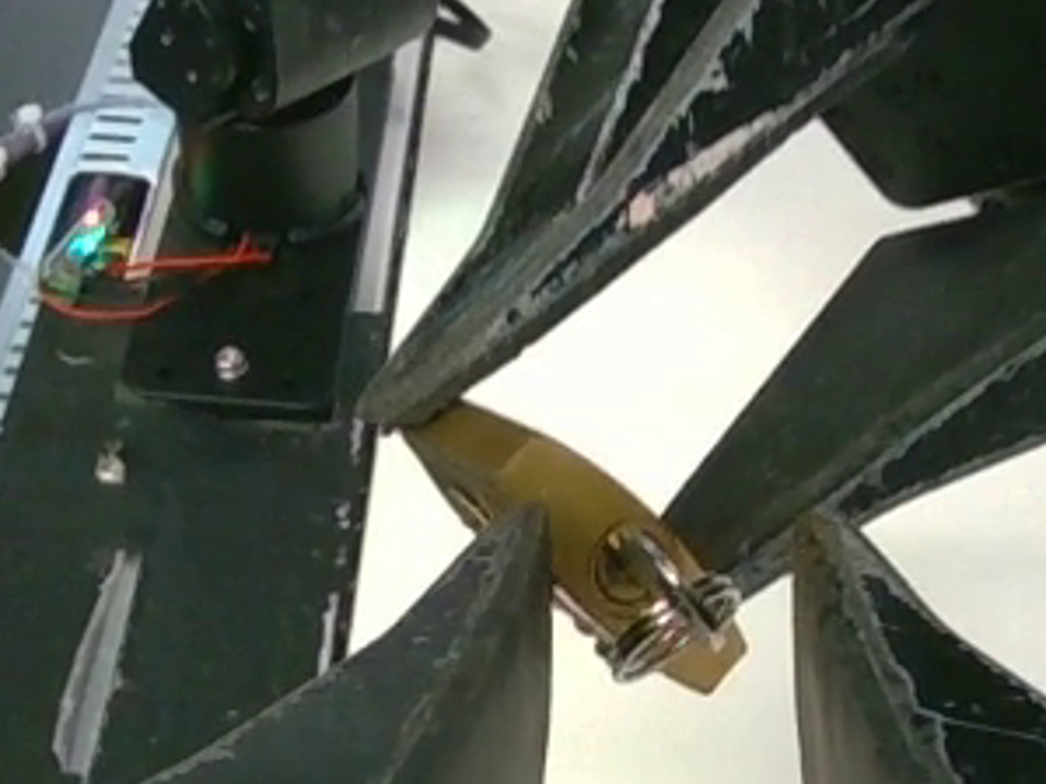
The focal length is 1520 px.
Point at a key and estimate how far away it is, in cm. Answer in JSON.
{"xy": [645, 593], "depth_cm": 15.7}
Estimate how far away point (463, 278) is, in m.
0.19
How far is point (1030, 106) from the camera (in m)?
0.19
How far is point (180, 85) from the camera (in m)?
0.47
